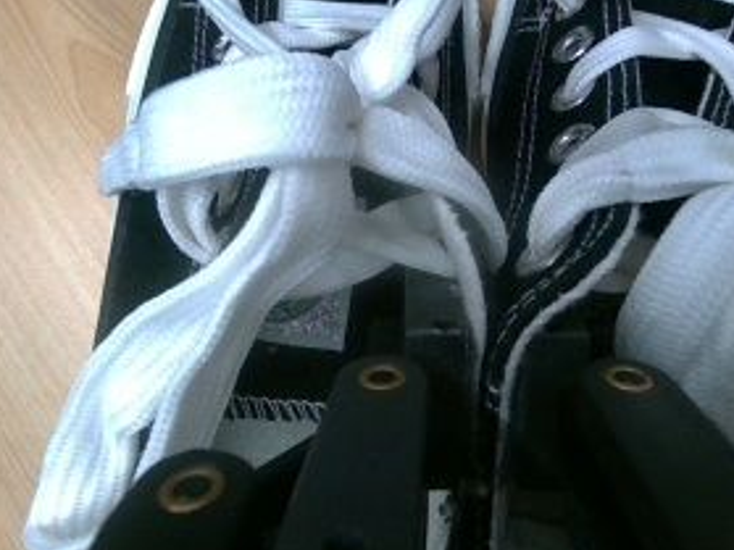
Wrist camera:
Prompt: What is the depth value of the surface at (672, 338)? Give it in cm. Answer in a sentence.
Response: It's 7.8cm away.

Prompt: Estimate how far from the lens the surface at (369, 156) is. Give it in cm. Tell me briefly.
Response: Looks like 8.1cm.

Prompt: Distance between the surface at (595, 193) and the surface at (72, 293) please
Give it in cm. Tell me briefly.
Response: roughly 18.2cm

